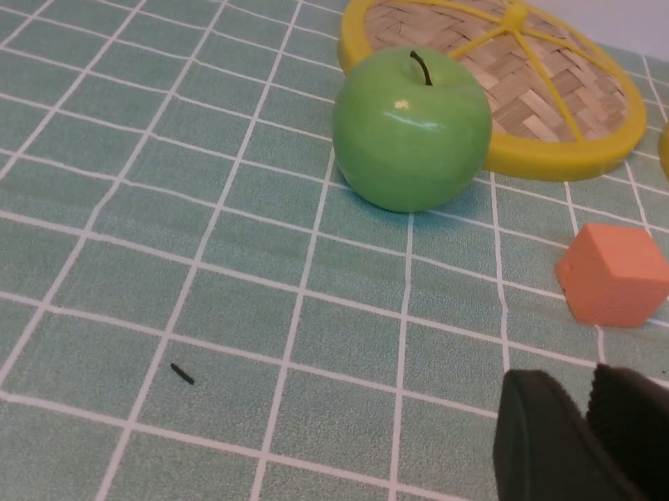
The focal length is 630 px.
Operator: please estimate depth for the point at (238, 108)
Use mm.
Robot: 365 millimeters
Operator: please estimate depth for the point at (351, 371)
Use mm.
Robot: 259 millimeters
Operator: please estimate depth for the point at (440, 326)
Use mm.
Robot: 288 millimeters
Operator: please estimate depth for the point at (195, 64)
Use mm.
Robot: 385 millimeters
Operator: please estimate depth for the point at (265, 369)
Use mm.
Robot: 250 millimeters
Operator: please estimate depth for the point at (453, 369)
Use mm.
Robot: 273 millimeters
